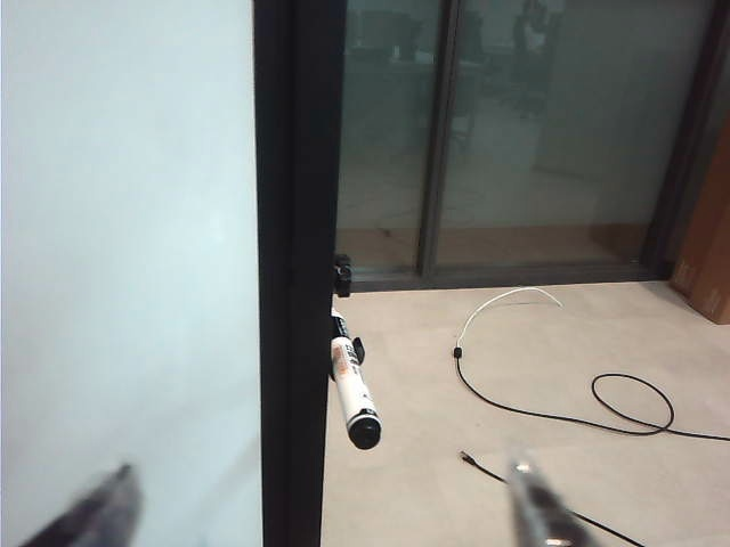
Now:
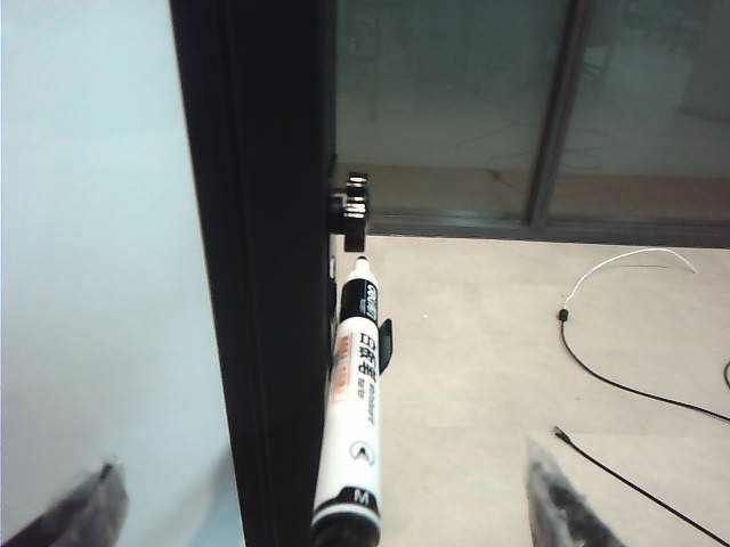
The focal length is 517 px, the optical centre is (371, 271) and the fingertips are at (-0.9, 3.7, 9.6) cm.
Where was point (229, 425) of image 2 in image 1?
[261, 418]
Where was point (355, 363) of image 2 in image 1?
[348, 359]
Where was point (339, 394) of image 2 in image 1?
[343, 374]
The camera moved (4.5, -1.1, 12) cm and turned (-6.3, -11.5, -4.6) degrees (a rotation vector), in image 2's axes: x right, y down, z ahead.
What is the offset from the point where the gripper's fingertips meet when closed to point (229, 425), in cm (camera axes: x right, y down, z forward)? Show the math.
In image 1: (261, 418)
Lens distortion: small
Without the rotation = (261, 418) rotated by (6.3, 11.5, 4.6) degrees = (359, 351)
Parallax in x = 359 - 229 = 130 px
Pixels from centre = 359 - 371 = -12 px
Depth = (focal length × move right - pixels from centre × move ahead) / parallax = (517 × 4.5 - (-12) × 12) / 130 = (2326.5 - (-144)) / 130 = 2470.5 / 130 = 19.0 cm
Right of the camera = (x - centre x) × depth / focal length = (229 - 371) × 19.0 / 517 = -5.2 cm
Down from the camera = (y - centre y) × depth / focal length = (425 - 271) × 19.0 / 517 = 5.7 cm
Offset = (right, down, depth) - fingertips = (-5.2, 5.7, 19.0) - (-0.9, 3.7, 9.6) = (-4.3, 2.0, 9.4) cm
Between the fingers? no
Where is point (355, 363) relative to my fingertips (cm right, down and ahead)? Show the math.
In image 1: (348, 359)
Lens distortion: small
Without the rotation = (348, 359) rotated by (6.3, 11.5, 4.6) degrees = (447, 304)
Parallax in x = 447 - 355 = 92 px
Pixels from centre = 447 - 371 = 76 px
Depth = (focal length × move right - pixels from centre × move ahead) / parallax = (517 × 4.5 - 76 × 12) / 92 = (2326.5 - 912) / 92 = 1414.5 / 92 = 15.4 cm
Right of the camera = (x - centre x) × depth / focal length = (355 - 371) × 15.4 / 517 = -0.5 cm
Down from the camera = (y - centre y) × depth / focal length = (363 - 271) × 15.4 / 517 = 2.7 cm
Offset = (right, down, depth) - fingertips = (-0.5, 2.7, 15.4) - (-0.9, 3.7, 9.6) = (0.4, -1.0, 5.8) cm
Between the fingers? no
